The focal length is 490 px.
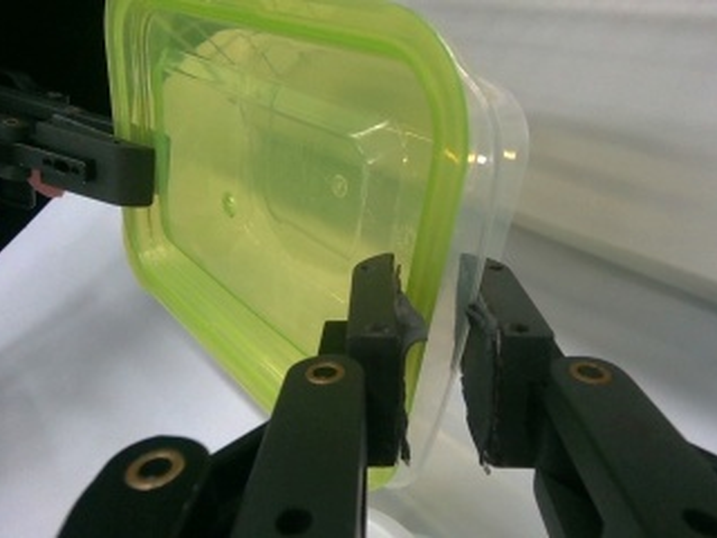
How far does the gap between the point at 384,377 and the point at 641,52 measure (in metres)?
0.234

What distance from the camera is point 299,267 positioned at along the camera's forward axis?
0.583 ft

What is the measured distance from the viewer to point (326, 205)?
0.164 meters

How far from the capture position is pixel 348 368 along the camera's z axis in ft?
0.233

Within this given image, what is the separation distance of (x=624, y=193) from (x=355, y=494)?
0.190 metres

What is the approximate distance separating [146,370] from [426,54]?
27.5 centimetres

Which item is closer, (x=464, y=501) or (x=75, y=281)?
(x=464, y=501)

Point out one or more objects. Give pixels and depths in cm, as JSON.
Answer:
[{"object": "box", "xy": [283, 191], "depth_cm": 17.3}]

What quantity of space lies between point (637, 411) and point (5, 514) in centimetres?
36.0

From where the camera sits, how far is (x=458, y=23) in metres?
0.304

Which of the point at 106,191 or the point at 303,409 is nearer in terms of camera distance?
the point at 303,409

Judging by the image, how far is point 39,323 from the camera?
1.257 feet

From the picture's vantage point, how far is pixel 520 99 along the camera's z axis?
248mm

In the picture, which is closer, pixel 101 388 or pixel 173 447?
pixel 173 447

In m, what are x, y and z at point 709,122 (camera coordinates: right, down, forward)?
(0.145, -0.061, 0.192)

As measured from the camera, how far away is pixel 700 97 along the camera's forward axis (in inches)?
7.85

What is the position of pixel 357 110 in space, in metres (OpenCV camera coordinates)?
(0.000, -0.047, 0.146)

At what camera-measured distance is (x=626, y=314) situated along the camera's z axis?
186 mm
